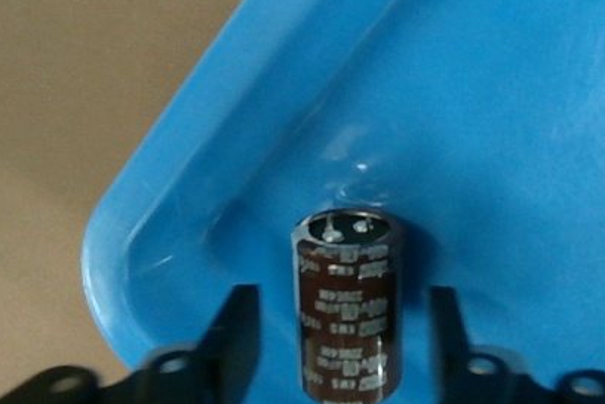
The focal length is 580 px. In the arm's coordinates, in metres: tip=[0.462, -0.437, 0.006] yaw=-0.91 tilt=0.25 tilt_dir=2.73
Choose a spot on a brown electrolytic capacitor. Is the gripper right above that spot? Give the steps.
Brown electrolytic capacitor: at (349, 327)
Going straight down, the gripper lands at: (342, 336)
Error right in the picture ≈ 0.007 m
Error up in the picture ≈ 0.014 m
Picture right, in the arm's axes = (cos(yaw), sin(yaw)) = (cos(-0.91), sin(-0.91)) = (0.614, -0.790)
Picture up, in the arm's axes = (-sin(yaw), cos(yaw)) = (0.790, 0.614)
Move = error right × picture right + error up × picture up = 0.007 × (0.614, -0.790) + 0.014 × (0.790, 0.614) = (0.015, 0.003) m
Target = tip + move = (0.462, -0.437) + (0.015, 0.003) = (0.477, -0.434) m
Distance to move = √(0.015² + 0.003²) = 0.015 m
Lined up (within 0.02 m)? 0.015 < 0.02, so yes
